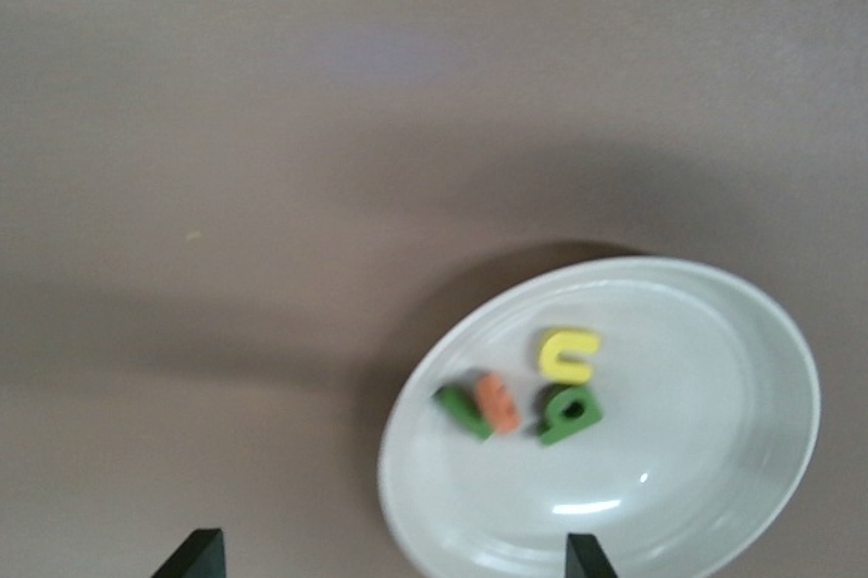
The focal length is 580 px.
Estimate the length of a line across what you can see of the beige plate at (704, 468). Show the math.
Real span ≈ 19.7 cm
Edge pixels: (376, 479), (819, 392)
Apparent span = √((819 - 376)² + (479 - 392)²) = 451 px
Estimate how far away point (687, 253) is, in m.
0.246
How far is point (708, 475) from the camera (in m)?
0.289
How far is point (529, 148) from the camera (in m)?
0.221
